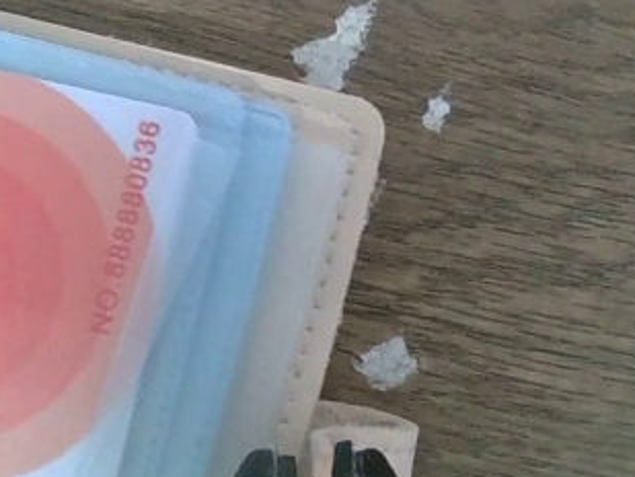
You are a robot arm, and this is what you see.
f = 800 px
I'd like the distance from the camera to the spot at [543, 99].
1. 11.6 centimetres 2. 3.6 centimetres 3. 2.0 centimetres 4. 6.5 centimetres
1.

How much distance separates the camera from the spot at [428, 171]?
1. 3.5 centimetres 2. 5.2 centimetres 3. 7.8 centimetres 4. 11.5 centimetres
4.

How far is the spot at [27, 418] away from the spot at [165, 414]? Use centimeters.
1.8 centimetres

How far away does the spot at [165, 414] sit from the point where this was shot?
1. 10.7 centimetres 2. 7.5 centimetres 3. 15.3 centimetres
1.

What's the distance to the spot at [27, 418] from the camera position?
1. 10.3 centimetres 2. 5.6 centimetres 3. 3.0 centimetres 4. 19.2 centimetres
1.

